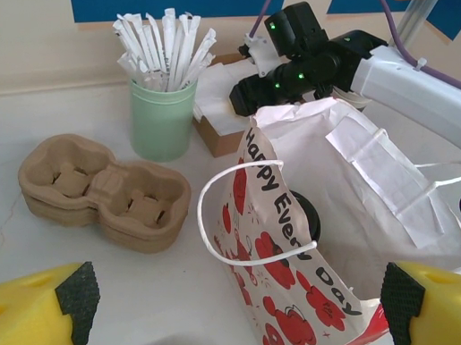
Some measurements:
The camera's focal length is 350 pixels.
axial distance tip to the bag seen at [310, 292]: 14.5 cm.
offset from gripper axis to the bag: Right 6.3 cm; down 16.5 cm.
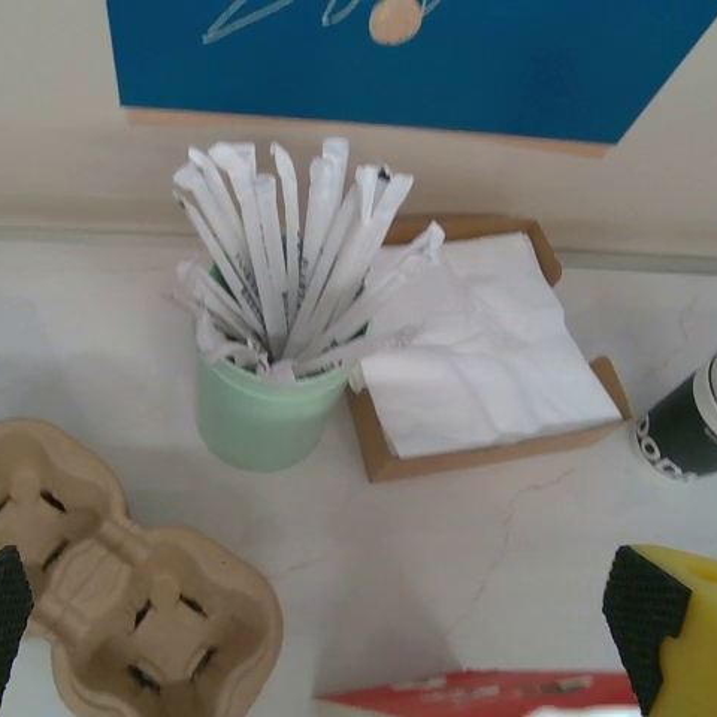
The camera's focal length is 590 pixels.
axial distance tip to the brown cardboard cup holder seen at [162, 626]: 17.1 cm.
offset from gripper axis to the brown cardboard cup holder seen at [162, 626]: Left 8.6 cm; down 21.9 cm.
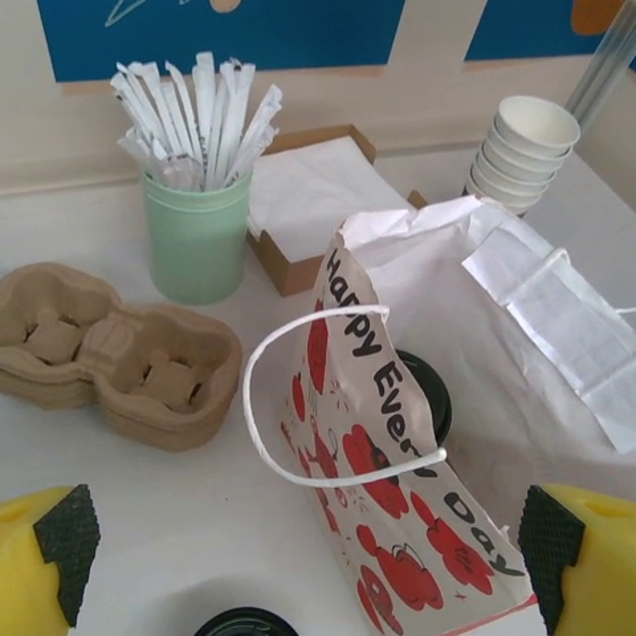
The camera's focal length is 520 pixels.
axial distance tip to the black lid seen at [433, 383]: 26.6 cm.
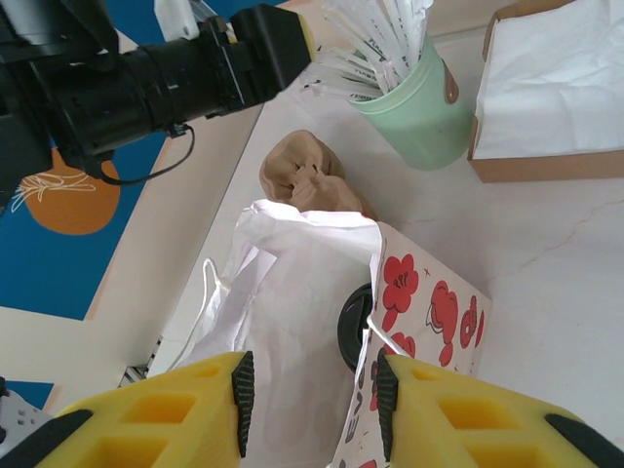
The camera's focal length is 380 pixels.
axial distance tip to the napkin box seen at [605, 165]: 28.3 cm.
